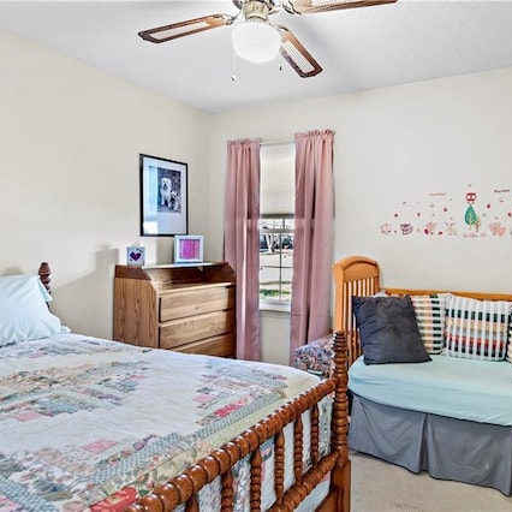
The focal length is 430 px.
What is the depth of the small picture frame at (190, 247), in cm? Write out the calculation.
Opposite edges: (173, 249), (203, 249)
True span ≈ 25.7 cm
Span in the image = 203 − 173 = 30 px
Depth = focal length × true span ÷ span in the image = 430 × 25.7 ÷ 30 = 368.4 cm
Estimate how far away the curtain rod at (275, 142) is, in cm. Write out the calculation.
Opposite edges: (260, 143), (294, 141)
True span ≈ 29.9 cm
Span in the image = √((294 − 260)² + (143 − 141)²) = 34 px
Depth = focal length × true span ÷ span in the image = 430 × 29.9 ÷ 34 = 378.1 cm
